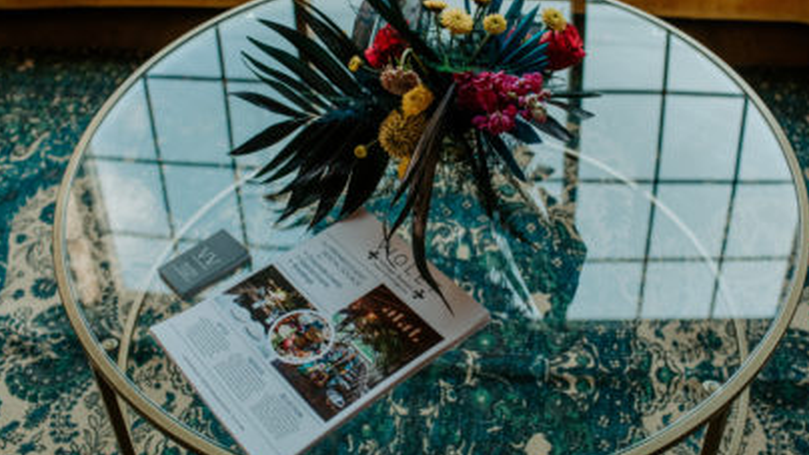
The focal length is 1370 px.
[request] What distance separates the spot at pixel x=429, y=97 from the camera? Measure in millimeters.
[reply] about 1523 mm
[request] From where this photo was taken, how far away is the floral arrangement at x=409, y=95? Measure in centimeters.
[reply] about 151.4 cm
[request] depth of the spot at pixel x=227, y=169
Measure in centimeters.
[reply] about 177.1 cm
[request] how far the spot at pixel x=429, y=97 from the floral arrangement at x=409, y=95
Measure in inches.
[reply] about 0.9 in
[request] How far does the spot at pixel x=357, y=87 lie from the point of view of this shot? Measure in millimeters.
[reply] about 1609 mm
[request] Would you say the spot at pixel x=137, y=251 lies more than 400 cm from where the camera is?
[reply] no
